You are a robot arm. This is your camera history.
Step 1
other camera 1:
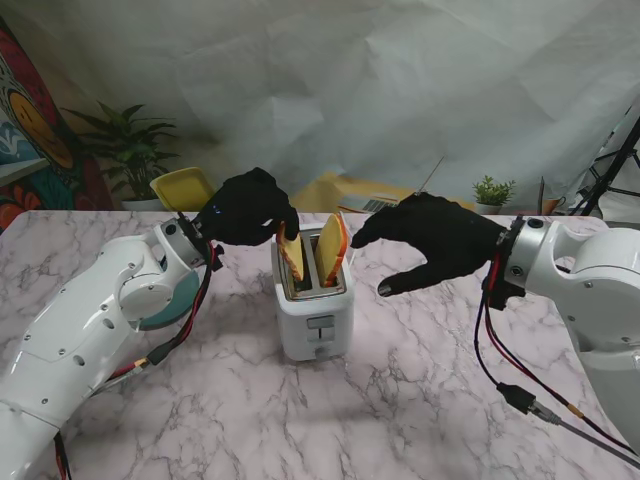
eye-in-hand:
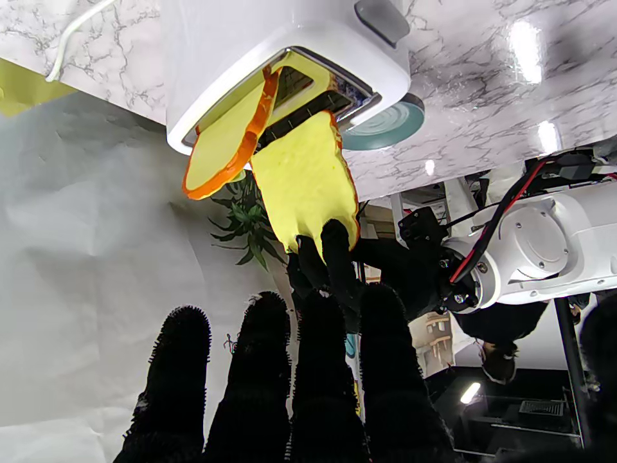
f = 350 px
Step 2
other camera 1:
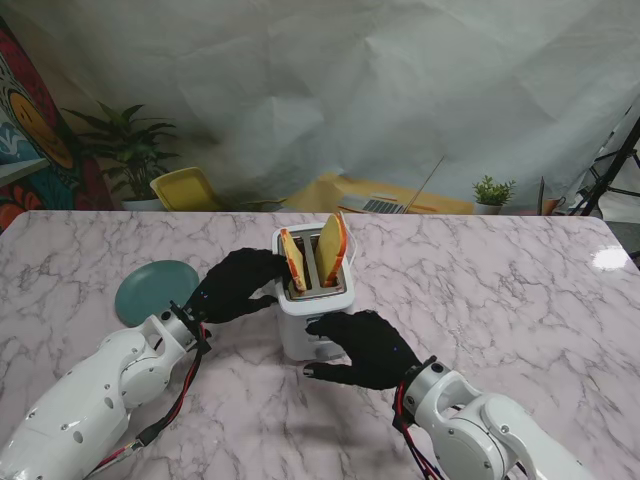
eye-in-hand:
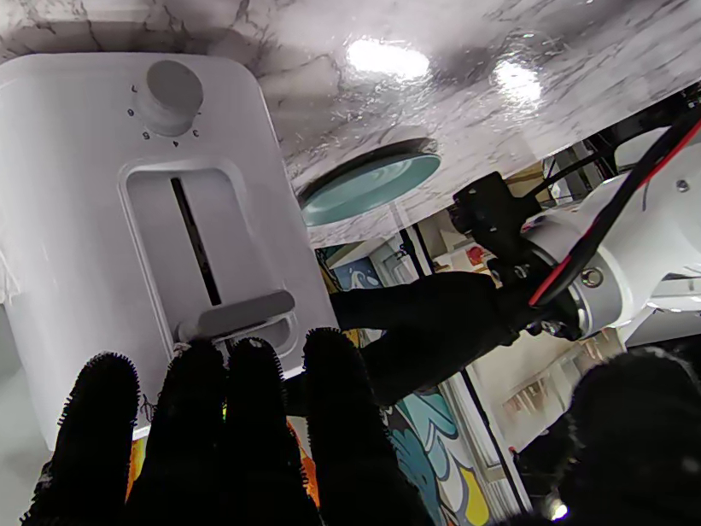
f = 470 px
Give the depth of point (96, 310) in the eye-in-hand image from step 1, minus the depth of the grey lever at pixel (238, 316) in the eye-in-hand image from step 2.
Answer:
54.7 centimetres
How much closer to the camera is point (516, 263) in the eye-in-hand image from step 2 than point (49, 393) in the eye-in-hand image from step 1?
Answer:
28.9 centimetres
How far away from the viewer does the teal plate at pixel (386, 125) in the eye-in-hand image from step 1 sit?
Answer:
66.3 centimetres
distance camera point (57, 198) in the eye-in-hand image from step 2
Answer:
15.7 centimetres
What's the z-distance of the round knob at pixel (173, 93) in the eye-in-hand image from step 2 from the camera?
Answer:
17.2 centimetres
